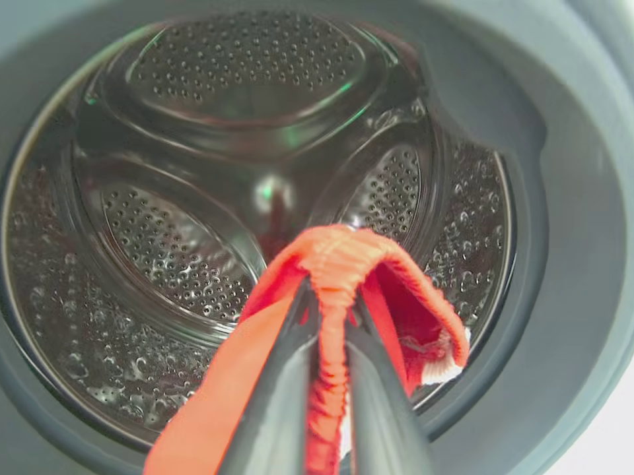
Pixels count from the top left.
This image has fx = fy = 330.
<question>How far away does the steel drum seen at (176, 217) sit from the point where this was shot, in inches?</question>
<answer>16.5 in.</answer>
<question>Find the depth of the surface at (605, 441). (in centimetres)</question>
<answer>15.0 cm.</answer>
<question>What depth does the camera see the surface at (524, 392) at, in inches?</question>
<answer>6.4 in.</answer>
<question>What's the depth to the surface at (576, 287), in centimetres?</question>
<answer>12.4 cm.</answer>
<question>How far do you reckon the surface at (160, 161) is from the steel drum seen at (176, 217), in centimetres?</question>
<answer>7.1 cm.</answer>
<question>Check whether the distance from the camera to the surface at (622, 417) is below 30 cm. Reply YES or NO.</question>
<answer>YES.</answer>
